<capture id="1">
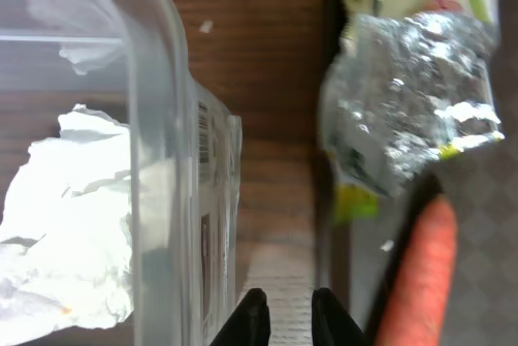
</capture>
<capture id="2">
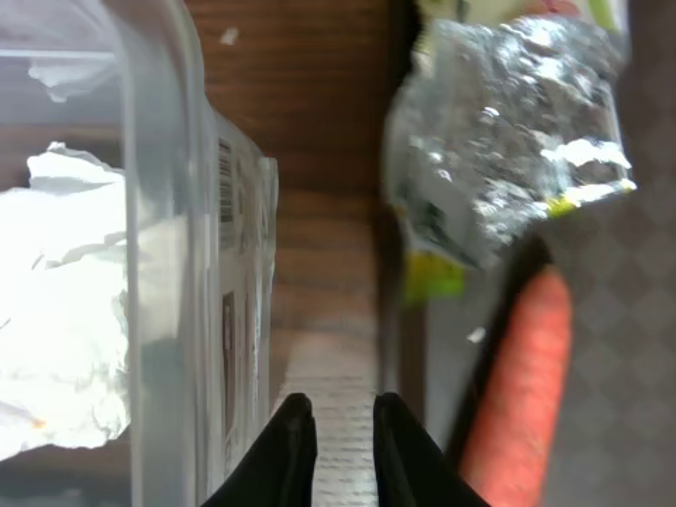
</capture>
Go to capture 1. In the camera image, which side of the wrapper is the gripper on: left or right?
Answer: Left.
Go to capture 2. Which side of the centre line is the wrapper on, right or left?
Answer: Right.
